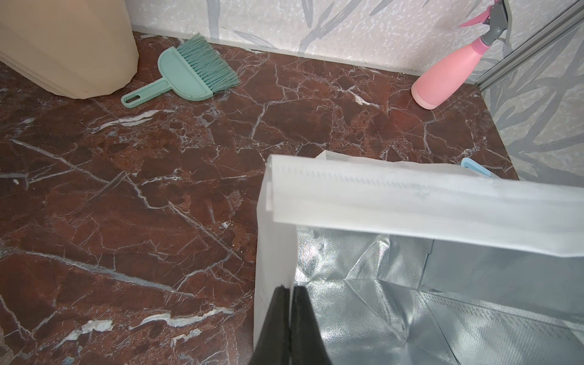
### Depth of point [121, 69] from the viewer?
About 32.8 cm from the camera.

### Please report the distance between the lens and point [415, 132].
Point [415, 132] sits about 49.8 cm away.

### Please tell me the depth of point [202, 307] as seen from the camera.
Roughly 28.2 cm.

